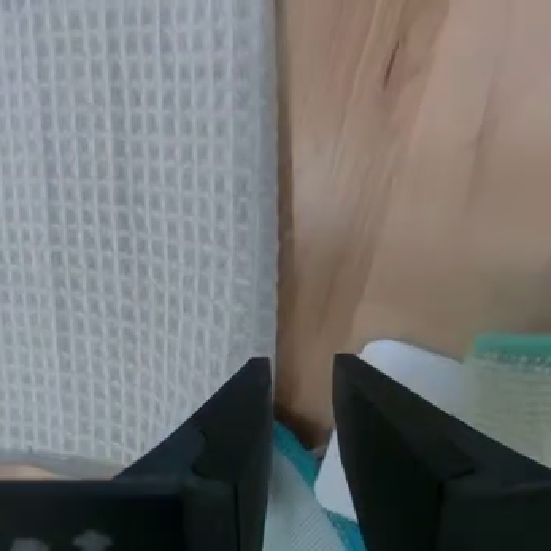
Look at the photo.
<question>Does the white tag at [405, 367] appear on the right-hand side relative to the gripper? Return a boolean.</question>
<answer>True</answer>
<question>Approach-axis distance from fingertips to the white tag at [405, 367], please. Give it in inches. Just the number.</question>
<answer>1.3</answer>
